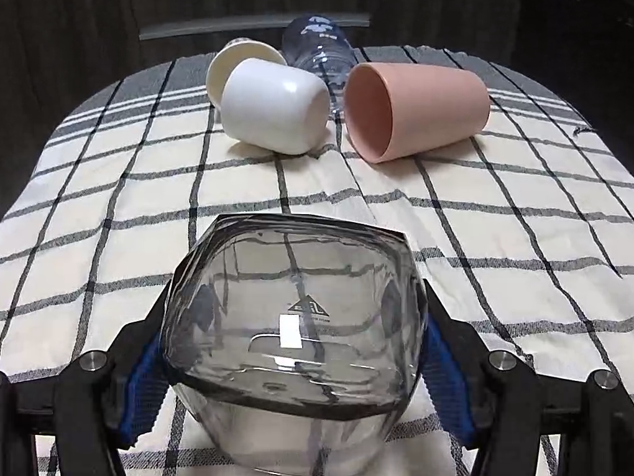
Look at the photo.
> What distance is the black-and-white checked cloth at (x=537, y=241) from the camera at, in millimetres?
215
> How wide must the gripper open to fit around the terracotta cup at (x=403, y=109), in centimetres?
6.4
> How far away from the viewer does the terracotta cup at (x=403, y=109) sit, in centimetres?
24.5
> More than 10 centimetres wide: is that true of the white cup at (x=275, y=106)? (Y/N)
N.
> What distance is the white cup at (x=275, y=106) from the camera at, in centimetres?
26.2
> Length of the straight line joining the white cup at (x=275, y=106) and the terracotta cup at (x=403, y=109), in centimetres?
8.7
